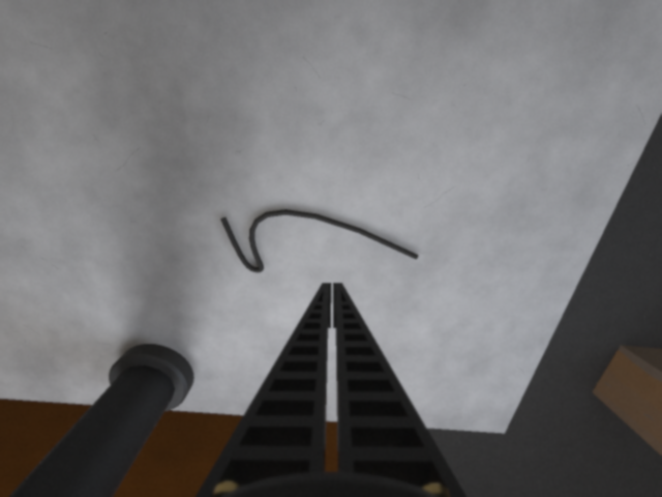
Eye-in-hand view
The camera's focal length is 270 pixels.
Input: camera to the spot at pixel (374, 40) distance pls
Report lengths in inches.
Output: 9
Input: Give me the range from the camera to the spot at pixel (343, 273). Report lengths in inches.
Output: 11
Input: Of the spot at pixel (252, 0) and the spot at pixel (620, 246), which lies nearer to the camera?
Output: spot at pixel (252, 0)
